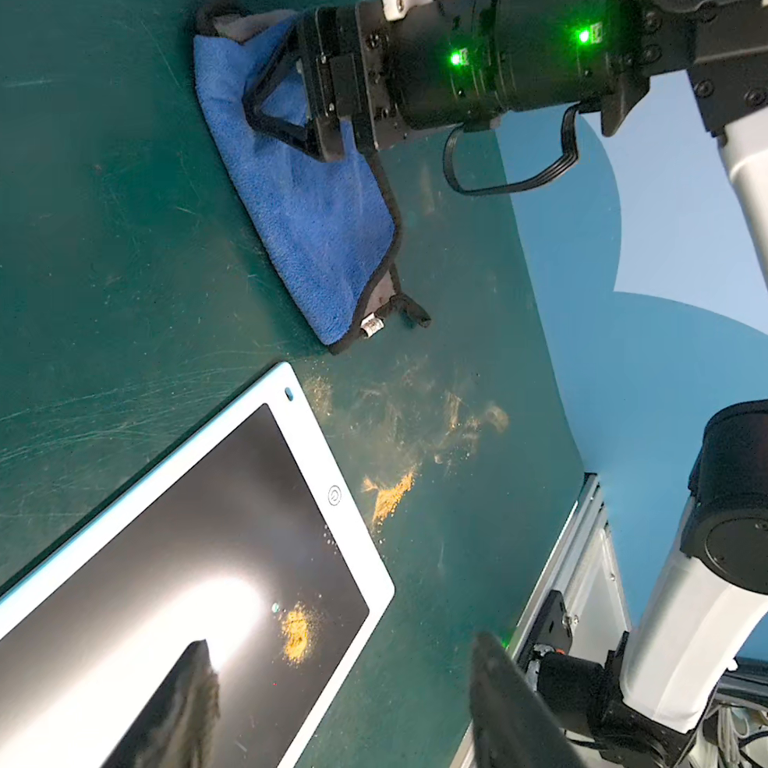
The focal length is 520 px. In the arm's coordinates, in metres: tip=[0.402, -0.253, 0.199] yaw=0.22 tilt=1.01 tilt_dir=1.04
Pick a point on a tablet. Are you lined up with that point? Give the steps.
Tablet: at (229, 551)
Spot straight below the gripper: (19, 532)
Offset right in the picture: about 0.104 m
Offset up in the picture: about -0.019 m
Picture right, in the arm's axes = (cos(yaw), sin(yaw)) = (cos(0.22), sin(0.22)) = (0.976, 0.218)
Picture up, in the arm's axes = (-sin(yaw), cos(yaw)) = (-0.218, 0.976)
Move = offset right * picture right + offset up * picture up = 0.104 * (0.976, 0.218) + (-0.019) * (-0.218, 0.976) = (0.106, 0.004) m
Goal = tip + move = (0.402, -0.253) + (0.106, 0.004) = (0.508, -0.249) m
Distance to move = sqrt(0.106^2 + 0.004^2) = 0.106 m
Lined up (within 0.02 m)? 0.106 >= 0.02, so no
